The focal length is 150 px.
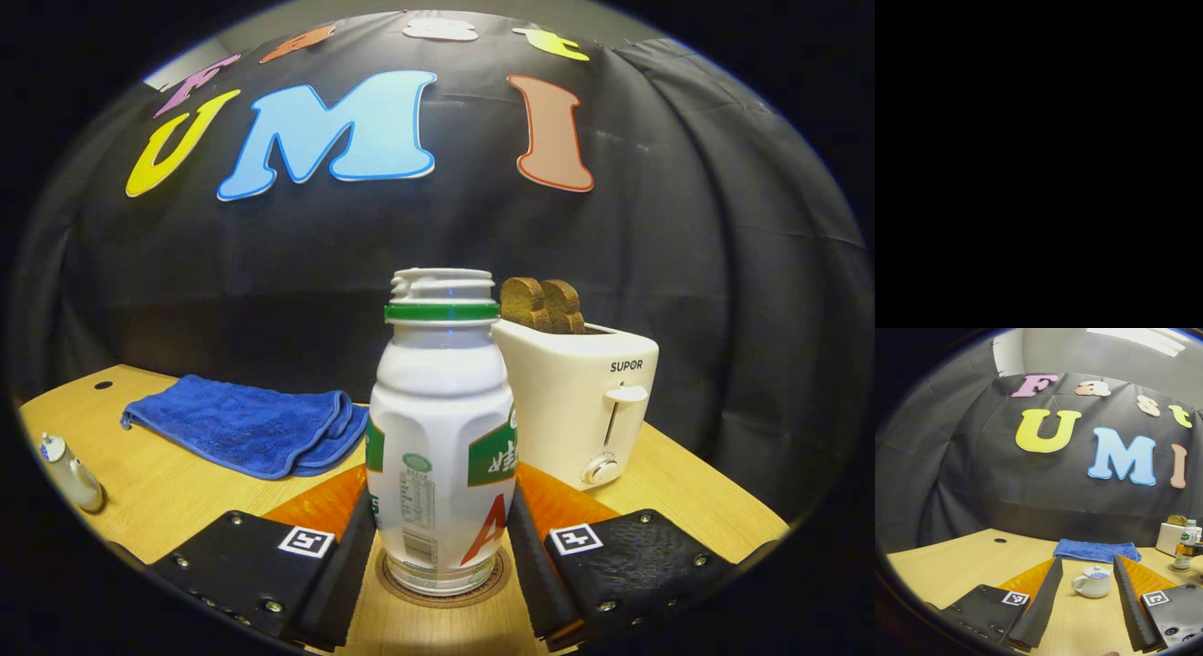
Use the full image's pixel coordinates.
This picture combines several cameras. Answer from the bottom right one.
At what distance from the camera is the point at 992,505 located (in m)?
0.777

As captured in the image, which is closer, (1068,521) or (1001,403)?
(1068,521)

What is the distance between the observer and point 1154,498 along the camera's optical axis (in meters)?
0.579

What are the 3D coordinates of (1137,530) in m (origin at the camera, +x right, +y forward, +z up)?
(0.487, 0.591, -0.227)

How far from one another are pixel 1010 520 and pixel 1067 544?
1.133ft

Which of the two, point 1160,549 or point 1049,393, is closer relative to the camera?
point 1160,549

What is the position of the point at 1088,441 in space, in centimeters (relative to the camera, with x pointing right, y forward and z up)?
(24.6, 69.7, 30.9)

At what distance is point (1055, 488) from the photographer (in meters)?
0.702

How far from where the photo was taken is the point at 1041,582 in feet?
0.319

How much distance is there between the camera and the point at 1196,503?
19.12 inches

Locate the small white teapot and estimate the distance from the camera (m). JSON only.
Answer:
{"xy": [1092, 582], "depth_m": 0.242}

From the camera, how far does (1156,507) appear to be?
1.876ft

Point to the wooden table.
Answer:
(967, 565)

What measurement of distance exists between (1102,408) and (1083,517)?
2.516 ft

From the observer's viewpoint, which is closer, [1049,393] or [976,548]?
[976,548]

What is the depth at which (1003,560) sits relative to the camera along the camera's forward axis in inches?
17.01

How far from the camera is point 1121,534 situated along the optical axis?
61.2cm

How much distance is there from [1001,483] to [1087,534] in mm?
537

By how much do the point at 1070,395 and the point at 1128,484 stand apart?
30.69 inches
